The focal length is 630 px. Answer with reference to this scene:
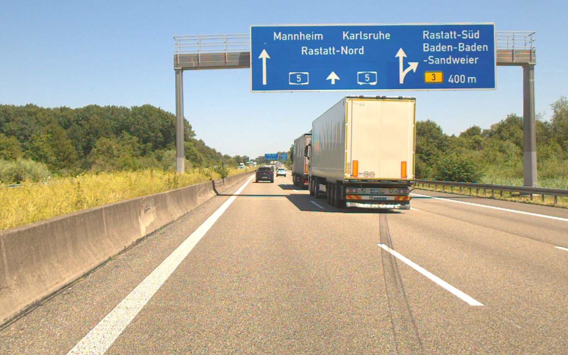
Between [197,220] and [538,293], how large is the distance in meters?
11.6

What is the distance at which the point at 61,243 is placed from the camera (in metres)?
8.27

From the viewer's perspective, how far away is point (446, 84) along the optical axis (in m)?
34.8

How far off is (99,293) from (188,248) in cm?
441

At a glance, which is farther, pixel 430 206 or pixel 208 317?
pixel 430 206

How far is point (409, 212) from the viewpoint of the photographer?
22858 mm

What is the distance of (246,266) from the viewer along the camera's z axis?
9902 mm

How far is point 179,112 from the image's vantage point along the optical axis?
3477 cm

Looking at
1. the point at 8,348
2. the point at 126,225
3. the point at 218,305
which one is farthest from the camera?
the point at 126,225

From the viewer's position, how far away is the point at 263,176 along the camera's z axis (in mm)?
66902

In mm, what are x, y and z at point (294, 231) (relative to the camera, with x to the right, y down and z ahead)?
(265, 1258, 15572)

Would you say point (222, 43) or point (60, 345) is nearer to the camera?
point (60, 345)

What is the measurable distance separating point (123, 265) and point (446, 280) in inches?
192

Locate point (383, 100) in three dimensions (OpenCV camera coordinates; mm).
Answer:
(3387, -2522, 21568)

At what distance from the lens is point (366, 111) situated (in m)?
21.5

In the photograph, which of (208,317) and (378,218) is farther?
(378,218)

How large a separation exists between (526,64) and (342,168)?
17.6 metres

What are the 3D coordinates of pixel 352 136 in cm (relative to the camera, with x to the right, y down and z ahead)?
(233, -135, 2161)

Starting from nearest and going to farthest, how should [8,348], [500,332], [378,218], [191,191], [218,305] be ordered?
[8,348] < [500,332] < [218,305] < [378,218] < [191,191]

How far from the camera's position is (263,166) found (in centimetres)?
6759

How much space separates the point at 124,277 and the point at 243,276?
167cm

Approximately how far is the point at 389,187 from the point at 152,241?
43.4 feet

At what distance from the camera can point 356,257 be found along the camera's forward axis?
36.3ft
